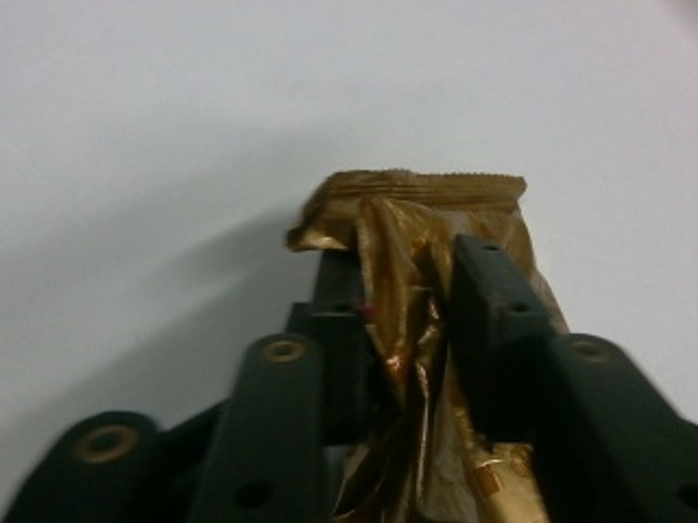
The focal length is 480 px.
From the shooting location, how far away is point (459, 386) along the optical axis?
8.2 centimetres

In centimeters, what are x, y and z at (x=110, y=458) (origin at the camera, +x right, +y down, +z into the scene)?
(-2.8, 2.3, 5.6)

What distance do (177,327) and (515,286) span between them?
78 millimetres

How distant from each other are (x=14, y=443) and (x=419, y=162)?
12.5cm

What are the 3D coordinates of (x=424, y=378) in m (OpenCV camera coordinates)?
(0.013, 0.020, 0.082)

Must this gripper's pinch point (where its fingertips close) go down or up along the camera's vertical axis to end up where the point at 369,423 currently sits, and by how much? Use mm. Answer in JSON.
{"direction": "down", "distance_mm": 20}

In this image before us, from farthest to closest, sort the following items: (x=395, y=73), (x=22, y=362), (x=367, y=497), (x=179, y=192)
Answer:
(x=395, y=73) → (x=179, y=192) → (x=22, y=362) → (x=367, y=497)

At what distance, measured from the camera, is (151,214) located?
0.12 meters

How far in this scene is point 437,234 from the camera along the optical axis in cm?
9.6

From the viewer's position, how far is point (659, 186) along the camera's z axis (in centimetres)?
17.2

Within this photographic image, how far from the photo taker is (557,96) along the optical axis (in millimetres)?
177

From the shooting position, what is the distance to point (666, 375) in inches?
5.57

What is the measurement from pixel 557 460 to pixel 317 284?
4.7 centimetres

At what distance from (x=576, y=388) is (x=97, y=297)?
0.10m

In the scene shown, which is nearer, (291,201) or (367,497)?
(367,497)

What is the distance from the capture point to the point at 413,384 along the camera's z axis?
0.268ft

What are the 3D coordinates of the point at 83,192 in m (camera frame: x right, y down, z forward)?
(-0.066, -0.017, 0.121)

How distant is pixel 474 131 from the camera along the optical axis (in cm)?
16.0

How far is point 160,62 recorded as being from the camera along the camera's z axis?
0.461ft

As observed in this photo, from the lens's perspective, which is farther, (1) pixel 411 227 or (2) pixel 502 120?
(2) pixel 502 120

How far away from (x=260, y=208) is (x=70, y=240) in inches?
1.82

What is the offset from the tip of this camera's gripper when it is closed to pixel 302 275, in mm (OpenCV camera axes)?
(-26, -4, 13)

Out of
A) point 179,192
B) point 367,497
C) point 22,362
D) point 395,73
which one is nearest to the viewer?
point 367,497

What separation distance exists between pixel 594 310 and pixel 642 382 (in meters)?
0.09

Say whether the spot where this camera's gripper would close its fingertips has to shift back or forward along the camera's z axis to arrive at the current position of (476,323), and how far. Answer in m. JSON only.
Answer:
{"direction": "back", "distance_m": 0.036}

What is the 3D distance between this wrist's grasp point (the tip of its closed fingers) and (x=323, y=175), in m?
0.05

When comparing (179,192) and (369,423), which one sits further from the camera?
(179,192)
